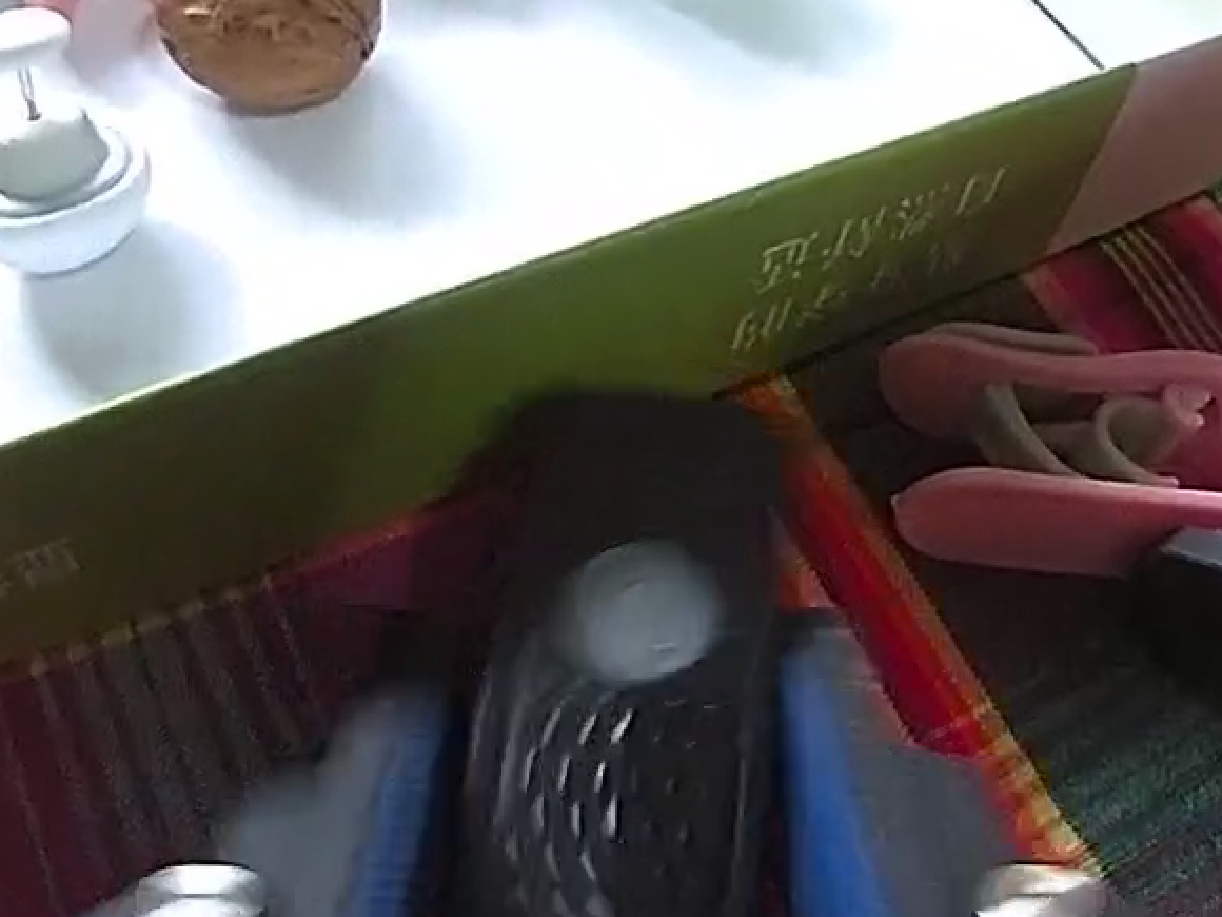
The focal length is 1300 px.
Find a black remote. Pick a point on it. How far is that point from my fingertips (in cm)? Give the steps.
Where the fingertips would meet: pixel (608, 657), depth ≈ 13.1 cm
Black remote: pixel (616, 747), depth ≈ 10.2 cm
Forward = object depth - fingertip depth = 10.2 - 13.1 = -2.9 cm
Right of the fingertips ≈ 0.1 cm
Down from the fingertips ≈ 0.0 cm
Distance = √(forward² + right² + down²) = √((-2.9)² + 0.1² + 0.0²) = 2.9 cm
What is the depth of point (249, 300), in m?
0.15
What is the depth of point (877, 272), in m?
0.14
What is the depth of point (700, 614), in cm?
11.0
